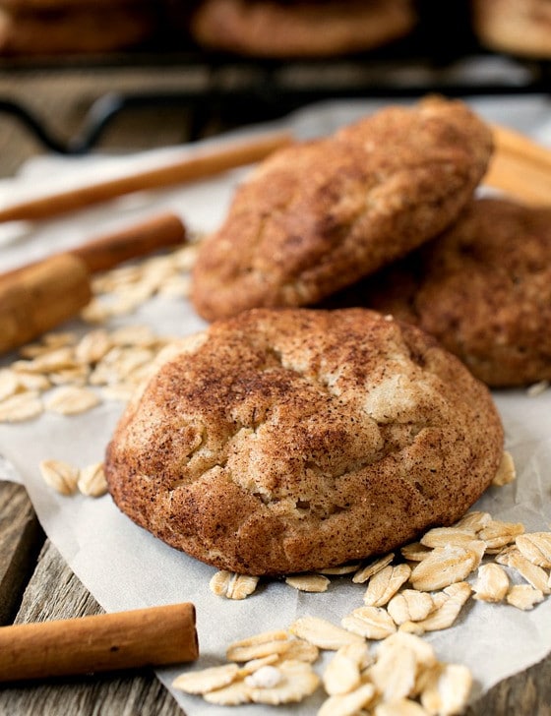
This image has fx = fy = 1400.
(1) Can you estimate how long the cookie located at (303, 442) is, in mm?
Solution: 73
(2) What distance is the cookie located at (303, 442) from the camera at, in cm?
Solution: 25.3
